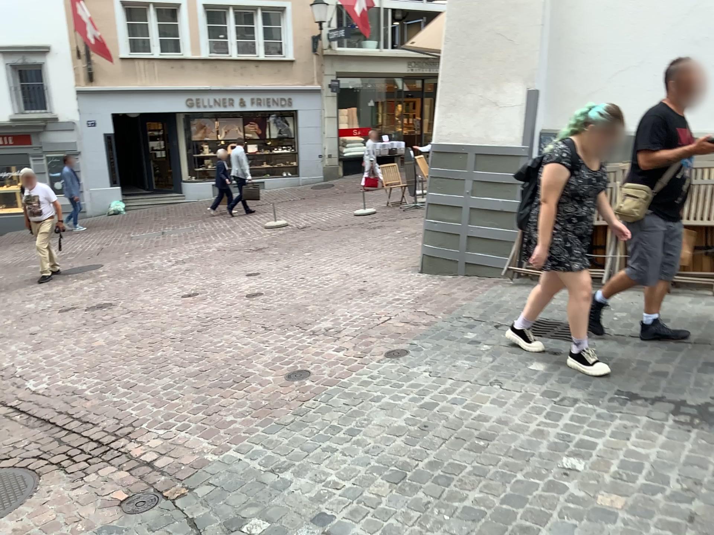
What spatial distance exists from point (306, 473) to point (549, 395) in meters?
1.43

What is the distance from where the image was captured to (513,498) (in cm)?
240

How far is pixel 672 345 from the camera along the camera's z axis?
3887 millimetres

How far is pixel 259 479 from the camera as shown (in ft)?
9.17

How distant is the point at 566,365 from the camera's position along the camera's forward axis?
3723mm

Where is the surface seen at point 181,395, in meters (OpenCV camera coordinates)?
(-1.13, 0.85, 3.94)

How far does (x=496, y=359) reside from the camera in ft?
12.9

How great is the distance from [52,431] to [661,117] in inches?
158

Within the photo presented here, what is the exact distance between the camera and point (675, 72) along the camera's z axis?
3436mm

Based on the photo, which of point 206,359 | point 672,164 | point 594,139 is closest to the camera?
point 594,139

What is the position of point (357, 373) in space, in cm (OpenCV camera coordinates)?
(4, 70, 395)

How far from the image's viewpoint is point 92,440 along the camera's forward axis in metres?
3.44

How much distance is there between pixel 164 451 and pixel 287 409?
2.37 ft

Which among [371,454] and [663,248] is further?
[663,248]

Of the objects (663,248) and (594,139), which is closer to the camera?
(594,139)

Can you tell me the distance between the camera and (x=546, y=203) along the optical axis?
10.9ft

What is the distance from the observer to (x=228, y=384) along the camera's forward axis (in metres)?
4.03

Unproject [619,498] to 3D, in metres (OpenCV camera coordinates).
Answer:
(1.05, 0.91, 2.33)

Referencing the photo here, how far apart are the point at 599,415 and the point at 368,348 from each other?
1799 mm

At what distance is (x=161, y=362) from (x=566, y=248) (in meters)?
3.10

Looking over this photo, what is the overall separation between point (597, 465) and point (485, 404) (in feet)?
2.57

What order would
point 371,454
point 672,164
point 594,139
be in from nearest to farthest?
point 371,454 → point 594,139 → point 672,164
